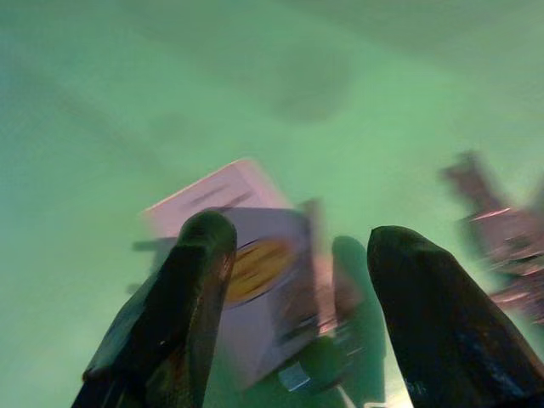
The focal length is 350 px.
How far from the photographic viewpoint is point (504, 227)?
0.132 metres

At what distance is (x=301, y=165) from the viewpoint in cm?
15.4

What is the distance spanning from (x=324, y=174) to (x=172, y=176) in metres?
0.069

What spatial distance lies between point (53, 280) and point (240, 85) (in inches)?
4.94

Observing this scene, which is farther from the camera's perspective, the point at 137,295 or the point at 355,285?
the point at 355,285

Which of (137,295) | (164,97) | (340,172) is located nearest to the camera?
(137,295)

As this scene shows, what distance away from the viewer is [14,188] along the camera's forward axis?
0.526ft

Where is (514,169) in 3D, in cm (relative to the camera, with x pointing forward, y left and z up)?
(14.5, -10.1, 1.6)

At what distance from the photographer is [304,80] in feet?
0.584

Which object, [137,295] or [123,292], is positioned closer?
[137,295]

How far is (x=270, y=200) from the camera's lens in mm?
147

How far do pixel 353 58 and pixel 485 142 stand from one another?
0.079 meters

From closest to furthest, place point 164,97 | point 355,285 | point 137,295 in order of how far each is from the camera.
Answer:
point 137,295 → point 355,285 → point 164,97

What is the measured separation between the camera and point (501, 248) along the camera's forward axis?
12.8cm

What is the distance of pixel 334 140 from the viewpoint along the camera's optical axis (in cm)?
15.9

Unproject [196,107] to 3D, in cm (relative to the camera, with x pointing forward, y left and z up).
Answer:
(17.5, 4.2, 5.1)

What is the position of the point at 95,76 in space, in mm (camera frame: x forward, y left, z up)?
(191, 103, 74)

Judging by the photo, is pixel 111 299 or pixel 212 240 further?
pixel 111 299

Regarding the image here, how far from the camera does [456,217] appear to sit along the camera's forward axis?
0.448 ft

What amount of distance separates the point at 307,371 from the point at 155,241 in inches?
3.06

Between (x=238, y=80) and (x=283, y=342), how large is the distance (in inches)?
5.21

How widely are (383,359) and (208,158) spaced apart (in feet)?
0.360

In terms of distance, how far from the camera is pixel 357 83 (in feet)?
0.572
